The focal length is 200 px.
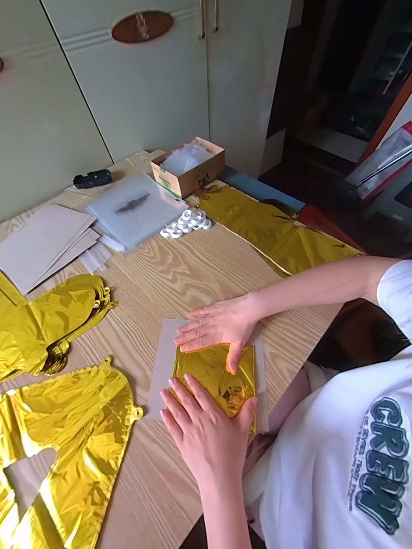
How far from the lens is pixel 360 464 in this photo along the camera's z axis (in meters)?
0.224

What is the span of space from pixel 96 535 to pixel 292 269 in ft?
1.683

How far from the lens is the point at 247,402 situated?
0.311 m

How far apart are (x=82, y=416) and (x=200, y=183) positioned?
600 mm

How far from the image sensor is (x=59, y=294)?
1.449 feet

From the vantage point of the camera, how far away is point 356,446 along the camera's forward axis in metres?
0.244

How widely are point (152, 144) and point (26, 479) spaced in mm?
1233

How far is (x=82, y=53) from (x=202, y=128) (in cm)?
48.9

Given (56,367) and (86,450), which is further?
(56,367)

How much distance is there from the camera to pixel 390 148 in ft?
5.597

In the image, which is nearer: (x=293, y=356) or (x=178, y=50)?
(x=293, y=356)

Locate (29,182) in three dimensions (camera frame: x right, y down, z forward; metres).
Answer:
(-0.509, -0.267, 0.581)

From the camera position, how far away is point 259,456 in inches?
15.24

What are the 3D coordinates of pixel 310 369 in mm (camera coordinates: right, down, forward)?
(234, 212, 450)

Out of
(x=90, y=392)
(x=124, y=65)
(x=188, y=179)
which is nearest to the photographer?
(x=90, y=392)

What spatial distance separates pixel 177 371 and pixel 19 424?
0.854 feet

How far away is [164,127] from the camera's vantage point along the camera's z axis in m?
0.955

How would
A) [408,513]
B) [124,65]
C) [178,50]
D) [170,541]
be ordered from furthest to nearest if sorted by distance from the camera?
[124,65] > [178,50] > [170,541] > [408,513]

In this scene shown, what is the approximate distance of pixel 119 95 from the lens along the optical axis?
851 millimetres

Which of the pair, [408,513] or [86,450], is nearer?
[408,513]

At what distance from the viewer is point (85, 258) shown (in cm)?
49.3

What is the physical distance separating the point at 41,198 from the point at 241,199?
610 millimetres

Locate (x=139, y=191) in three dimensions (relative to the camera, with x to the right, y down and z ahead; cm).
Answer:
(-20.1, -25.1, 60.4)
